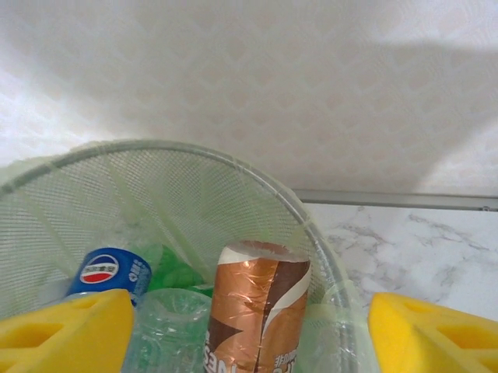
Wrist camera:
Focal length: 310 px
<question>I need the offset from my fingertips to the copper-brown labelled bottle along my own left/right, up/down and forward/back axes.</question>
<answer>Relative to the gripper's fingertips, the copper-brown labelled bottle is positioned 0.5cm right, 5.9cm down and 5.5cm forward.</answer>
<question>Advance the TCP 20cm along its approach direction: would it remain short of the bin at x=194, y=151?</question>
<answer>Nope.</answer>
<question>To center the gripper on the bin, go left or right?</question>
<answer>Relative to the gripper, the bin is on the left.</answer>
